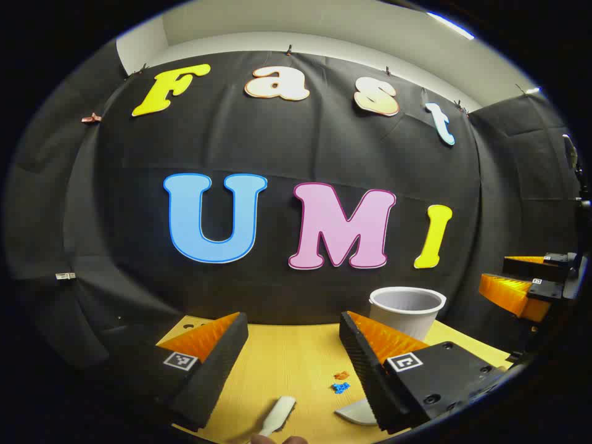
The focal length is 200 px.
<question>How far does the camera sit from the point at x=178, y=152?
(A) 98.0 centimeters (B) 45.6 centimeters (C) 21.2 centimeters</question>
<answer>(B) 45.6 centimeters</answer>
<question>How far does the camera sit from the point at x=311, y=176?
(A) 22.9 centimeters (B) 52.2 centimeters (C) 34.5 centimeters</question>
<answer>(B) 52.2 centimeters</answer>
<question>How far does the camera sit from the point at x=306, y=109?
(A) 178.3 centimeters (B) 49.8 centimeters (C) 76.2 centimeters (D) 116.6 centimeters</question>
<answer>(B) 49.8 centimeters</answer>
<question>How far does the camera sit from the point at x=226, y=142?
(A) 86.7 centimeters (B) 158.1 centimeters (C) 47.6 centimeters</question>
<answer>(C) 47.6 centimeters</answer>
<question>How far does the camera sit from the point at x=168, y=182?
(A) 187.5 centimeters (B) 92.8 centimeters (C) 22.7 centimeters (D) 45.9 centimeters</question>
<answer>(D) 45.9 centimeters</answer>
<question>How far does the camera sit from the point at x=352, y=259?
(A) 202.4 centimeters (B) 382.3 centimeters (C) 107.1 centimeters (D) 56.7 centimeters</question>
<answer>(D) 56.7 centimeters</answer>
